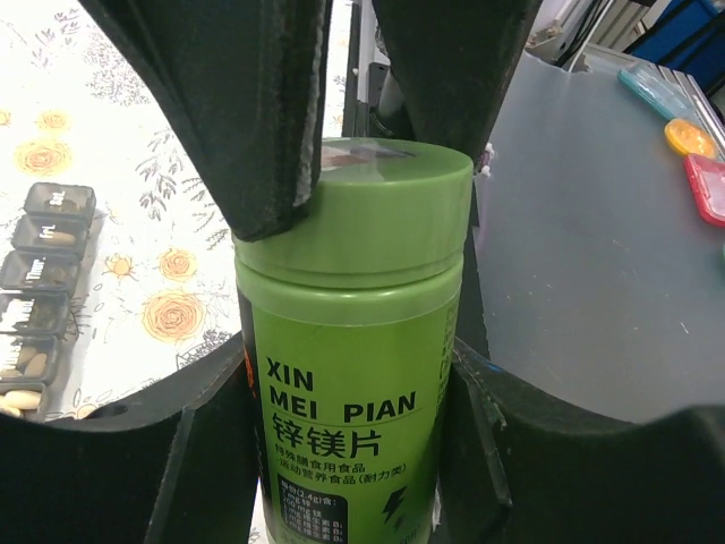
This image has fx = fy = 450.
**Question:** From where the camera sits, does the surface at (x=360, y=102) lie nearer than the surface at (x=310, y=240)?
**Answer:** No

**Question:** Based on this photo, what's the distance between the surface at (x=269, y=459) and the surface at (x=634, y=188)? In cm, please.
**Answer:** 57.6

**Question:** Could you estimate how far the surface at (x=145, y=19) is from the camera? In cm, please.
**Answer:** 6.4

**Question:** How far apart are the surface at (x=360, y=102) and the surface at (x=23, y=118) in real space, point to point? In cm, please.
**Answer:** 30.7

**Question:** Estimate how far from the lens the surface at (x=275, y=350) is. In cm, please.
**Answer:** 8.5

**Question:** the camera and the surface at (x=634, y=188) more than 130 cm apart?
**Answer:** No

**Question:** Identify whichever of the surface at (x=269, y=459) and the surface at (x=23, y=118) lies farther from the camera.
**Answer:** surface at (x=23, y=118)

